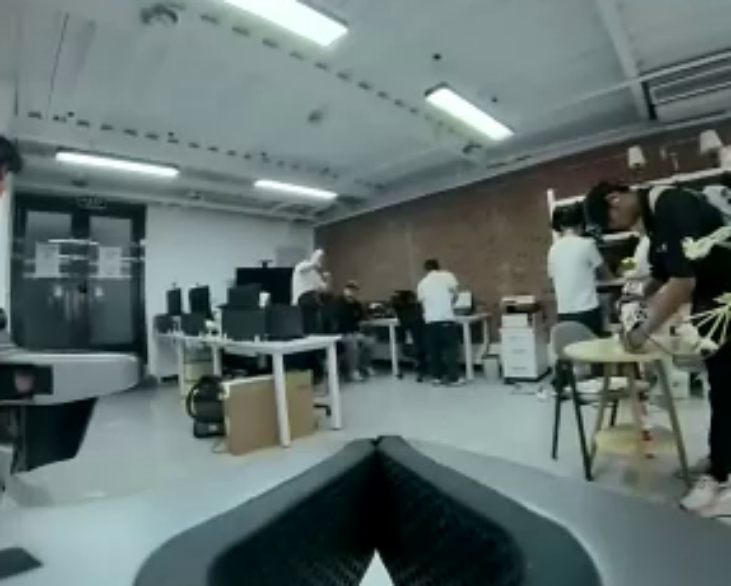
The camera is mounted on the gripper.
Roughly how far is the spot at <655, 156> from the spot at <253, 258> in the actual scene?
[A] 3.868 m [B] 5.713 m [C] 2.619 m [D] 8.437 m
[B] 5.713 m

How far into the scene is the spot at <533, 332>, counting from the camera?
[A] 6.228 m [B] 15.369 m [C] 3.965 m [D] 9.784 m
[C] 3.965 m

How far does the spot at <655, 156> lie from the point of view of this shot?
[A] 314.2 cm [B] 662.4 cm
[A] 314.2 cm

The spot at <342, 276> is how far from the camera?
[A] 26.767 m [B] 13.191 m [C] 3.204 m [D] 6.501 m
[D] 6.501 m

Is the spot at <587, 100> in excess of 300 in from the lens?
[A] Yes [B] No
[B] No

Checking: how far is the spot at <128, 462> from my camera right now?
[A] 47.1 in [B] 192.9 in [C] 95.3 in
[C] 95.3 in

